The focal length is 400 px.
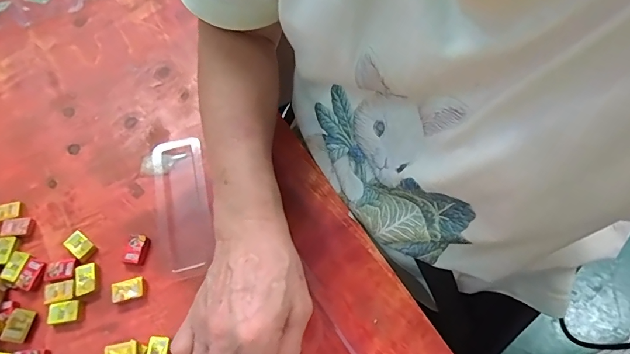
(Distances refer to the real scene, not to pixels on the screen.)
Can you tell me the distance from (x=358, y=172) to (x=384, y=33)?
13.6 cm

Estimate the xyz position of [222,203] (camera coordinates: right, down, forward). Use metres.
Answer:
(-0.070, 0.020, 0.304)

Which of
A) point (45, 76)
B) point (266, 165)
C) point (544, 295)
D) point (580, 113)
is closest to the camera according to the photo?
point (580, 113)

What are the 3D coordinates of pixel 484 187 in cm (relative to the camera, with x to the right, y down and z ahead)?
(10.3, 0.6, 24.4)

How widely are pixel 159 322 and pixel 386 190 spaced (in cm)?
21.5

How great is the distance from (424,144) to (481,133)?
5.4cm

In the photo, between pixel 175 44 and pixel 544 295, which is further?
pixel 175 44

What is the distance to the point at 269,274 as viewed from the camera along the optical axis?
0.880 feet

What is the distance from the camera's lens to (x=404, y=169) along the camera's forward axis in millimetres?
295

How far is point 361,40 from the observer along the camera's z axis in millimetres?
247

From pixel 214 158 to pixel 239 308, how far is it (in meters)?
0.123

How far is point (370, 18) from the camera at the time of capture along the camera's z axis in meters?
0.236

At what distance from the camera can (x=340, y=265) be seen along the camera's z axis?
1.116 ft

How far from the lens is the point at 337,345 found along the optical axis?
0.311 meters

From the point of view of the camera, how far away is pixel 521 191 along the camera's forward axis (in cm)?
23.0

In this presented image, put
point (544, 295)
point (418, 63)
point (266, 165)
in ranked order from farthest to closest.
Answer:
point (544, 295) → point (266, 165) → point (418, 63)

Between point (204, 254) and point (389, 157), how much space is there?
0.177 meters

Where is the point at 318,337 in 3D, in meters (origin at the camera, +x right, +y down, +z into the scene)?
(0.003, 0.125, 0.314)

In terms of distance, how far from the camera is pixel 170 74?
0.457 metres

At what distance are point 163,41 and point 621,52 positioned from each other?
0.459 m

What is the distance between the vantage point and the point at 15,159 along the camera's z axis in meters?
0.419

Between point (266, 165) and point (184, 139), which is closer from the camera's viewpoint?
point (266, 165)

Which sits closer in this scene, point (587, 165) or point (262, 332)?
point (587, 165)
